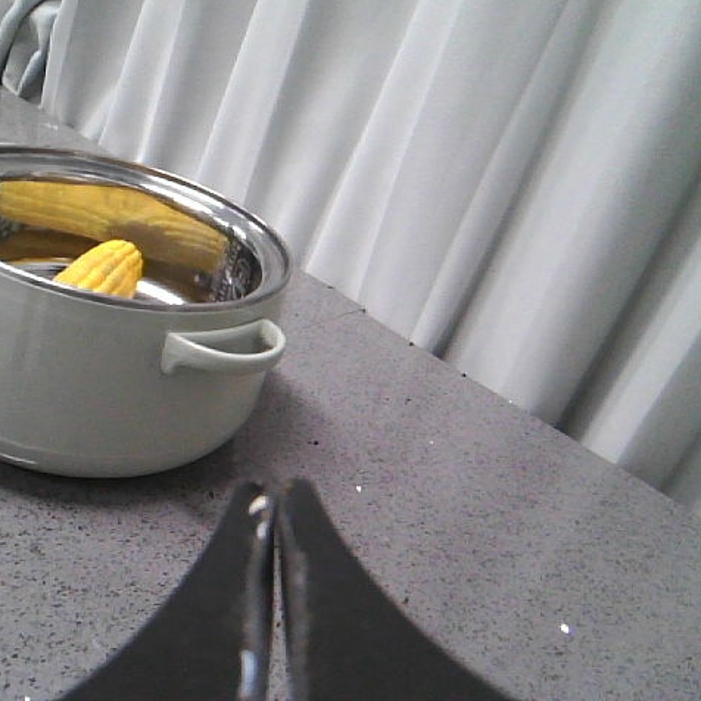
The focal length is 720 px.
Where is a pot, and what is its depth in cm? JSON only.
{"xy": [65, 380], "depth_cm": 37.6}
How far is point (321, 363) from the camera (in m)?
0.660
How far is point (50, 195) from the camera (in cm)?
51.9
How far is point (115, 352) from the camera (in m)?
0.372
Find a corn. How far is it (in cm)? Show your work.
Location: (102, 214)
Opposite edges: (0, 183), (226, 249)
Size in the image = sqrt((226 - 0)^2 + (249 - 183)^2) = 235 px
Actual size: about 16.1 cm
Distance = focal length * actual size / size in the image = 720 * 16.1 / 235 = 49.3 cm
